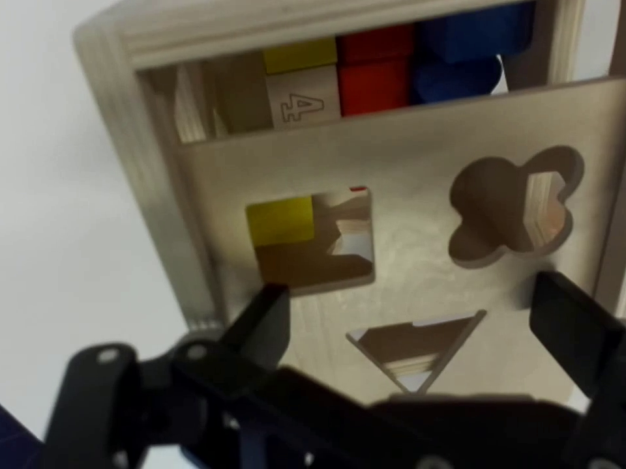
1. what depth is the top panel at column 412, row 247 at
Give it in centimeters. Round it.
15 cm
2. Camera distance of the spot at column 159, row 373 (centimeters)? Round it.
10 cm
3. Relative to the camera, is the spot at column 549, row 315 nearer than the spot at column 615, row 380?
No
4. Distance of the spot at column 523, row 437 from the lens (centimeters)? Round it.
9 cm
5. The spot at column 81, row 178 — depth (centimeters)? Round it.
26 cm
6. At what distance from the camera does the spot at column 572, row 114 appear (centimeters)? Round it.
13 cm
